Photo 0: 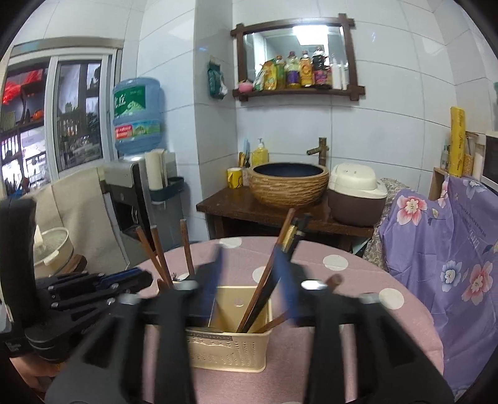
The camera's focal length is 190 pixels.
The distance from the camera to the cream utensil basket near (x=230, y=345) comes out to 6.5 inches.
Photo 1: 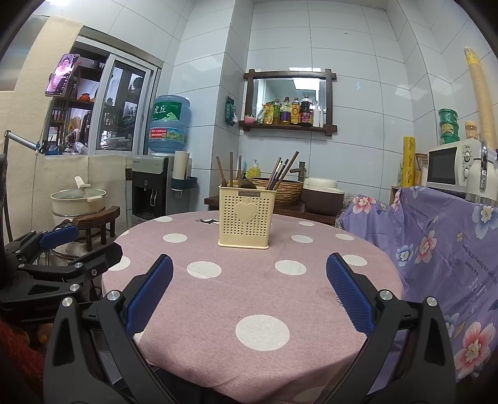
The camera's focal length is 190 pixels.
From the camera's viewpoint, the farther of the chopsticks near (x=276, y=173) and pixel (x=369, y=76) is pixel (x=369, y=76).
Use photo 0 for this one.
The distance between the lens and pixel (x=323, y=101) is 35.5 inches.
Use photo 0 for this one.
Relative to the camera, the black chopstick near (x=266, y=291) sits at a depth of 8.2 inches.
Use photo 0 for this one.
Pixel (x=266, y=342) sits 6.6 inches from the camera.
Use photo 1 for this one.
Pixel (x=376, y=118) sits 44.9 inches from the camera.
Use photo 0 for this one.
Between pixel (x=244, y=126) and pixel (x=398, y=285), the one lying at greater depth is pixel (x=244, y=126).
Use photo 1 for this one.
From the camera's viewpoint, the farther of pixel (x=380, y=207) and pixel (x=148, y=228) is pixel (x=380, y=207).
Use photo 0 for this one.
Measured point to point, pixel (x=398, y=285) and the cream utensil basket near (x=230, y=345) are 16.6 inches apart.
